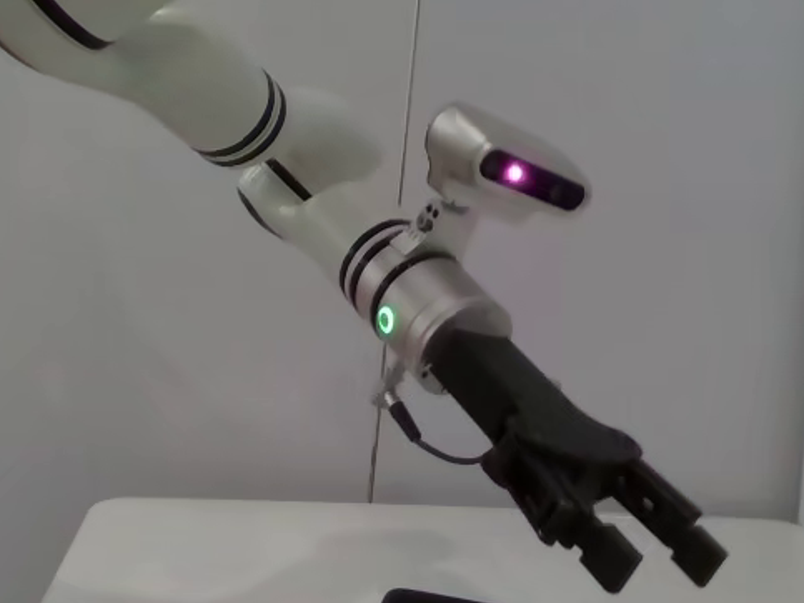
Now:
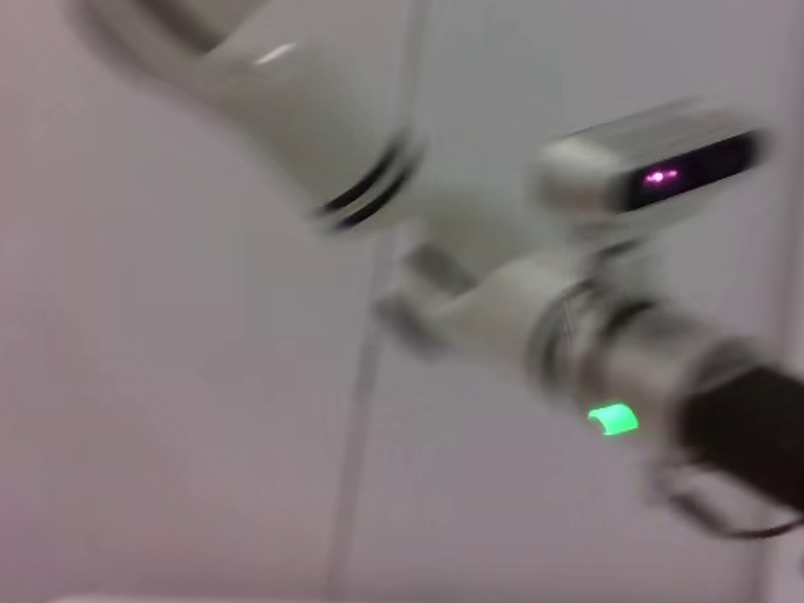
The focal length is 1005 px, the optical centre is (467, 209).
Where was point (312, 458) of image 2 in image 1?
[350, 362]
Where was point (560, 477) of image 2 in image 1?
[596, 380]
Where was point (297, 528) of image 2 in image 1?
[338, 428]
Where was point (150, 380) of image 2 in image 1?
[192, 288]
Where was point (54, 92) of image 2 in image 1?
hidden
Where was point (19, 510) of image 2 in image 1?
[75, 410]
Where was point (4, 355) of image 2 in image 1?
[52, 264]
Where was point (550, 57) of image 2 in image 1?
out of view
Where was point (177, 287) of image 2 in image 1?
[214, 198]
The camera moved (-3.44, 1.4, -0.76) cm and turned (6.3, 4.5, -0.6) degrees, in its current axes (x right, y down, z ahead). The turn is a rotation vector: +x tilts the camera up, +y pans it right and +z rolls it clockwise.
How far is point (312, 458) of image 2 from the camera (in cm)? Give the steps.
Same point in image 1: (350, 362)
Lens distortion: small
Corrected for the turn = (350, 362) rotated by (-6.3, -4.5, 0.6) degrees = (263, 479)
Disparity in x = 263 - 312 = -49 px
Pixels from centre = 263 - 467 = -204 px
Depth = (focal length * move right - pixels from centre * move ahead) / disparity = (1005 * (-3.44) - (-204) * (-0.76)) / (-49) = (-3457.2 - 155.04) / (-49) = -3612.24 / (-49) = 73.7 cm
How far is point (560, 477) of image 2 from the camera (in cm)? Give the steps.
Same point in image 1: (596, 380)
Lens distortion: small
Corrected for the turn = (596, 380) rotated by (-6.3, -4.5, 0.6) degrees = (516, 496)
Disparity in x = 516 - 560 = -44 px
Pixels from centre = 516 - 467 = 49 px
Depth = (focal length * move right - pixels from centre * move ahead) / disparity = (1005 * (-3.44) - 49 * (-0.76)) / (-44) = (-3457.2 - (-37.24)) / (-44) = -3419.96 / (-44) = 77.7 cm
